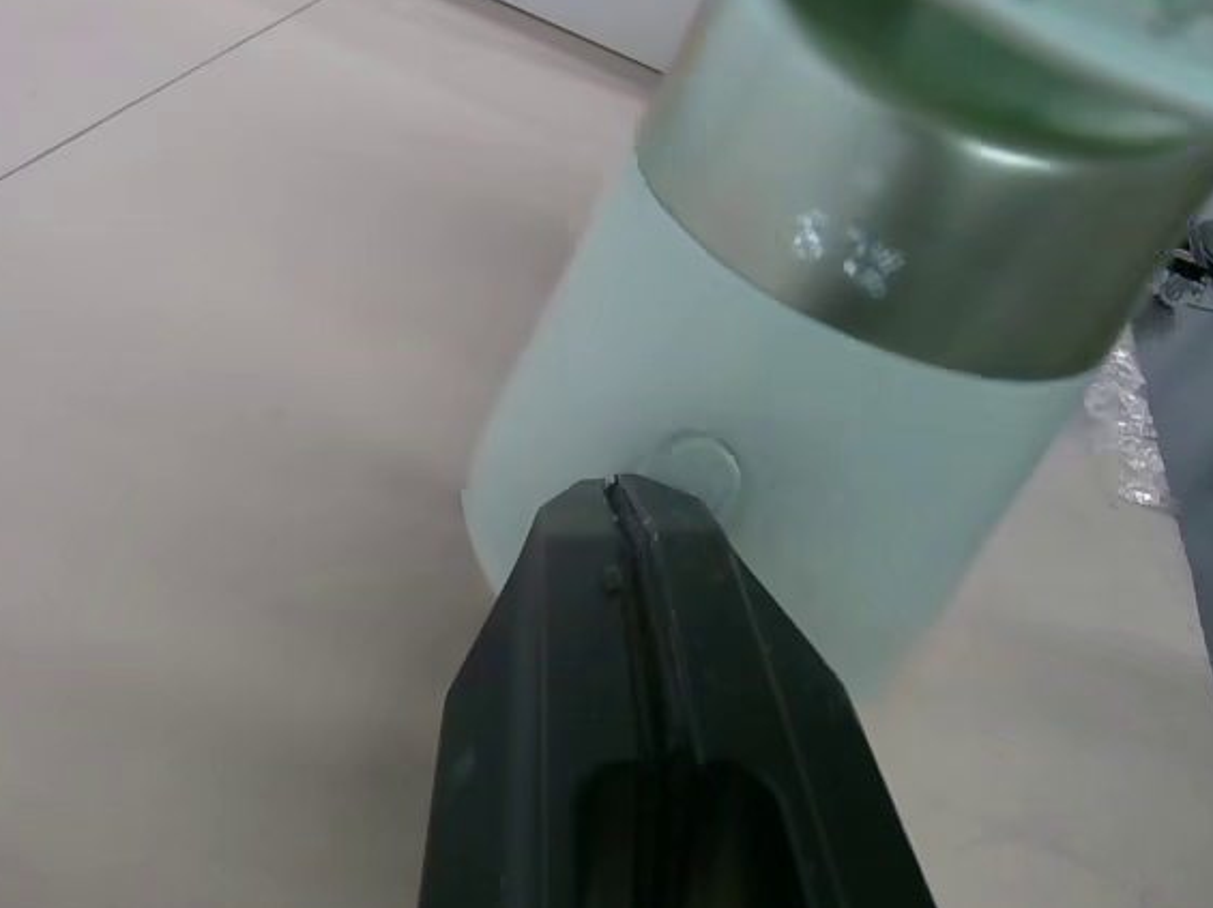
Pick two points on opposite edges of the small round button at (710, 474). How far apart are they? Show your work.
Real size ~ 1.1 cm
Edge pixels: (661, 446), (739, 491)
Size in pixels = sqrt((739 - 661)**2 + (491 - 446)**2) = 90 px
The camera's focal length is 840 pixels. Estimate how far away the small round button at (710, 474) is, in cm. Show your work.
Distance from the camera = focal length * real size / size in pixels = 840 * 1.1 / 90 = 10.3 cm
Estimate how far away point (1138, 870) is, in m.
0.174
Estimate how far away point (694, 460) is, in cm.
10.2
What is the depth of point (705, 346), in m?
0.100
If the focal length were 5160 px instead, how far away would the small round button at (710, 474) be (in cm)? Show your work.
Distance from the camera = focal length * real size / size in pixels = 5160 * 1.1 / 90 = 63.1 cm
